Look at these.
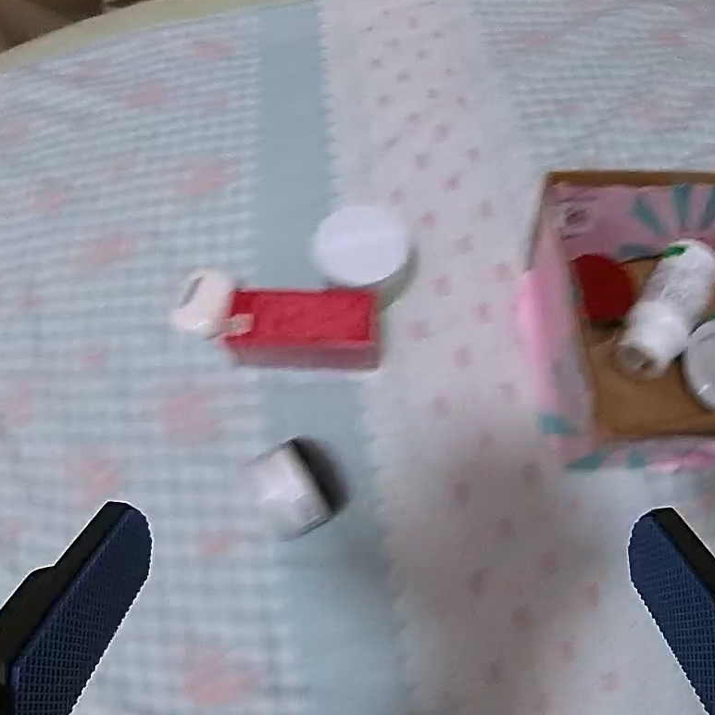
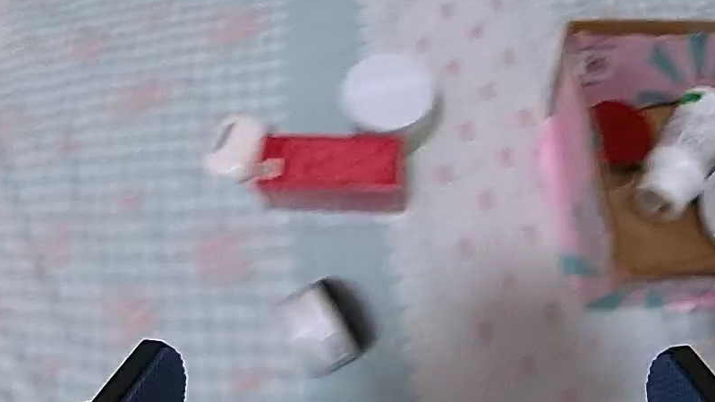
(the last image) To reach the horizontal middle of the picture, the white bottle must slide left.
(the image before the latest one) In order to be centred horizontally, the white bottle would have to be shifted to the left.
